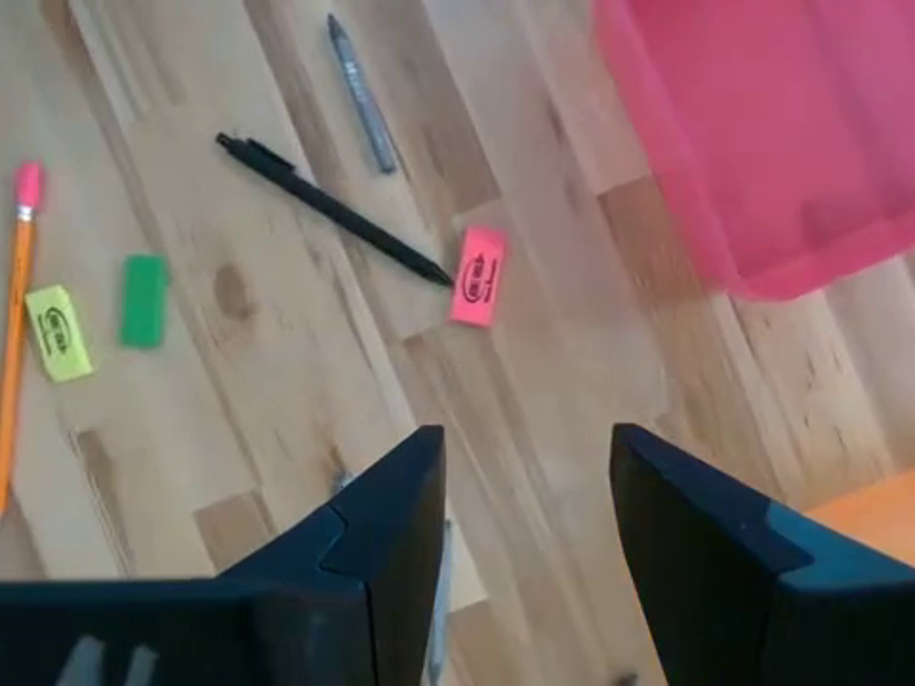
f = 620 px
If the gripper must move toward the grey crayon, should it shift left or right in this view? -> Left.
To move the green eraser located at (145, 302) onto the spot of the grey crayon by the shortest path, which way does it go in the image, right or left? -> Right.
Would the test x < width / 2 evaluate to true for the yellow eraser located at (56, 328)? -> Yes.
